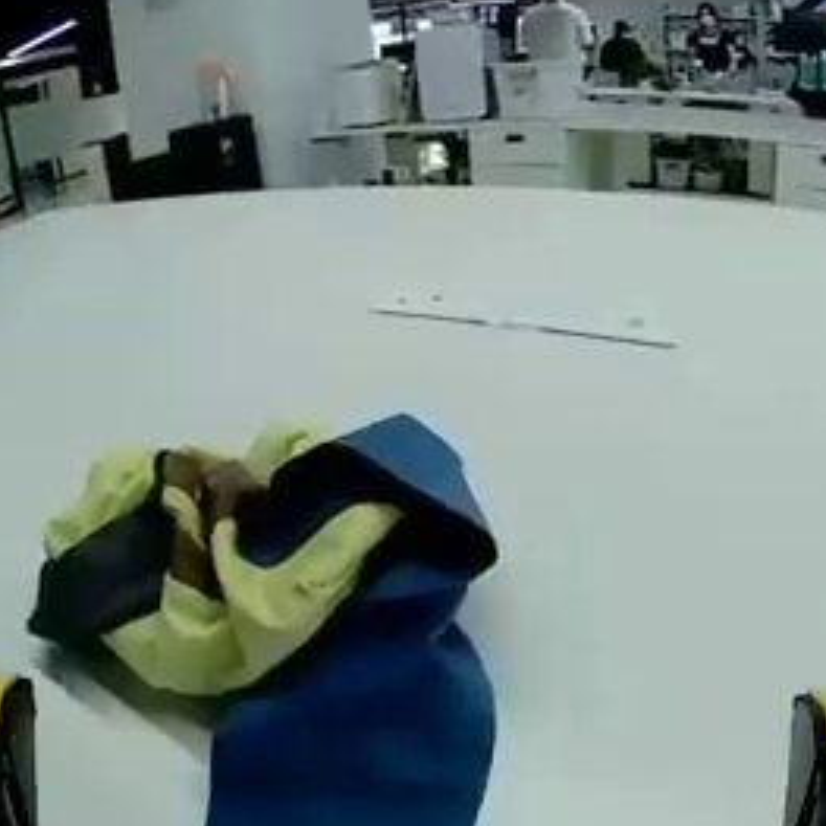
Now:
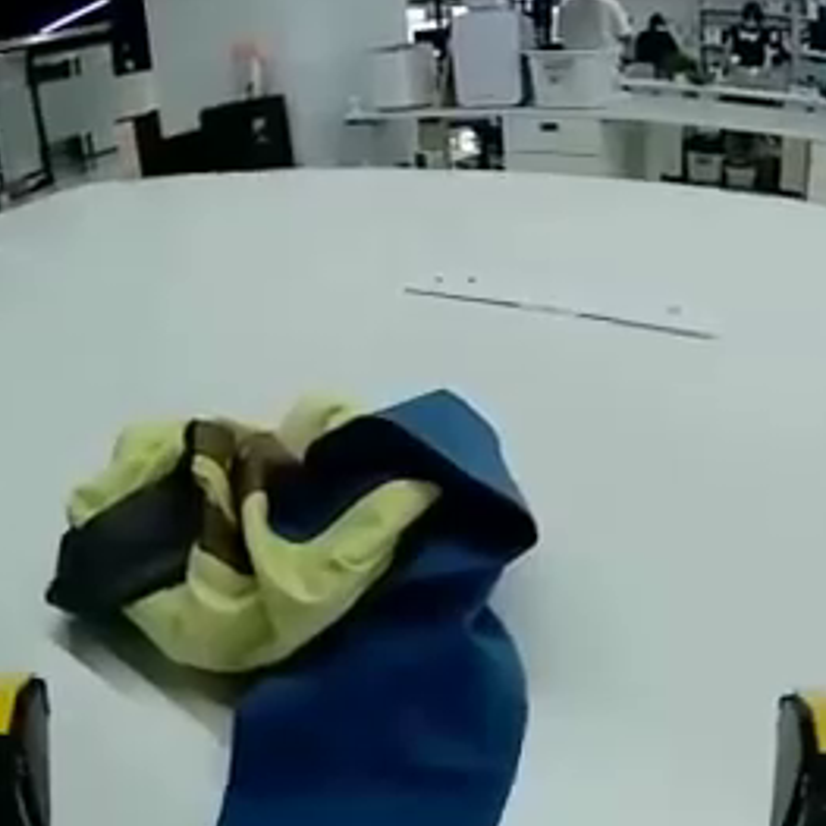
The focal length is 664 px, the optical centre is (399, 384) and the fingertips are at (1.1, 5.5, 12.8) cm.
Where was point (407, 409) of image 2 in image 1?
[367, 434]
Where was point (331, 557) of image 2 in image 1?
[297, 582]
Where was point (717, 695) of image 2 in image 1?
[686, 704]
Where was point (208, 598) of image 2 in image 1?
[182, 624]
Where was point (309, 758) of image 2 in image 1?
[285, 776]
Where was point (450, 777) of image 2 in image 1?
[422, 791]
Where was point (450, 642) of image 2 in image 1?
[417, 660]
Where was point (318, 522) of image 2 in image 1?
[284, 548]
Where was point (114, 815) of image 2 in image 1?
out of view
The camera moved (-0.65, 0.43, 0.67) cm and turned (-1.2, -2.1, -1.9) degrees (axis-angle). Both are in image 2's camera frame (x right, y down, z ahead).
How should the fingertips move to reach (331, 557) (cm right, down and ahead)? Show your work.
Match in image 1: (297, 582)
Lens distortion: too large to triangulate
Estimated depth ≈ 22.5 cm
Right of the camera ≈ -2.4 cm
Down from the camera ≈ 6.0 cm
From the fingertips = (right, down, depth) − fingertips = (-2.4, 6.0, 22.5) − (1.1, 5.5, 12.8) = (-3.5, 0.5, 9.7) cm
Between the fingers? no
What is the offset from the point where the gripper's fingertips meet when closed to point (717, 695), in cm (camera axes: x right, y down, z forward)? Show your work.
Match in image 1: (686, 704)
Lens distortion: too large to triangulate
Estimated depth ≈ 20.7 cm
Right of the camera ≈ 11.8 cm
Down from the camera ≈ 11.6 cm
From the fingertips = (right, down, depth) − fingertips = (11.8, 11.6, 20.7) − (1.1, 5.5, 12.8) = (10.7, 6.1, 7.9) cm
Between the fingers? no
